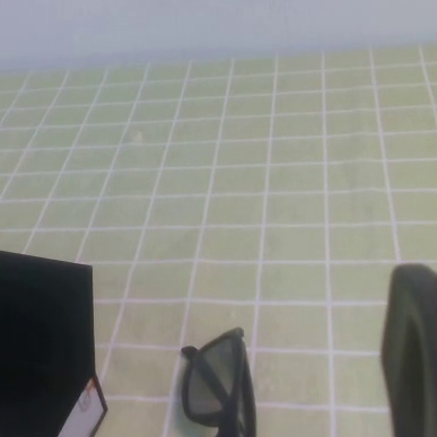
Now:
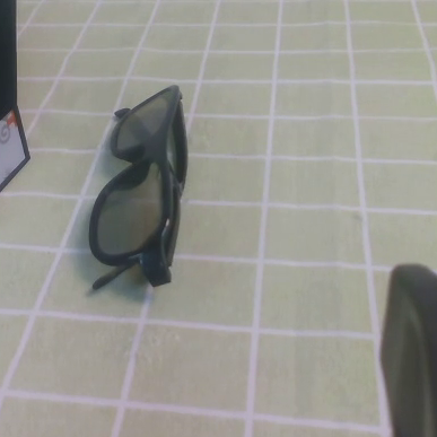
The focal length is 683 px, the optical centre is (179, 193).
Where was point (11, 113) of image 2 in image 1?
[91, 380]
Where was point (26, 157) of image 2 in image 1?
[104, 410]
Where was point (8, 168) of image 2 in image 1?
[89, 428]
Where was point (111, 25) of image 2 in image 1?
[167, 228]
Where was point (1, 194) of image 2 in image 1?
out of view
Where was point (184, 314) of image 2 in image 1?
out of view
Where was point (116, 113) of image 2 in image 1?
[183, 350]
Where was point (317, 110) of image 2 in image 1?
[374, 342]
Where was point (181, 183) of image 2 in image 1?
out of view
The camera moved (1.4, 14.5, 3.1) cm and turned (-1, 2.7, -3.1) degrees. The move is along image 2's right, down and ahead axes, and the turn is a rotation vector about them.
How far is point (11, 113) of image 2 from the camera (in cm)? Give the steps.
In image 1: (91, 380)
Lens distortion: small
Without the rotation = (91, 380) rotated by (1, -2.7, 3.1) degrees = (49, 363)
Parallax in y = 363 - 113 = 250 px
Pixels from centre = 363 - 193 = 170 px
Depth = (focal length · move down - pixels from centre · move ahead) / parallax = (683 · 14.5 - 170 · 3.1) / 250 = (9903.5 - 527) / 250 = 9376.5 / 250 = 37.5 cm
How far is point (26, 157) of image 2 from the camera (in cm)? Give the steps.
In image 1: (104, 410)
Lens distortion: small
Without the rotation = (104, 410) rotated by (1, -2.7, 3.1) degrees = (60, 393)
Parallax in y = 393 - 157 = 236 px
Pixels from centre = 393 - 193 = 200 px
Depth = (focal length · move down - pixels from centre · move ahead) / parallax = (683 · 14.5 - 200 · 3.1) / 236 = (9903.5 - 620) / 236 = 9283.5 / 236 = 39.3 cm
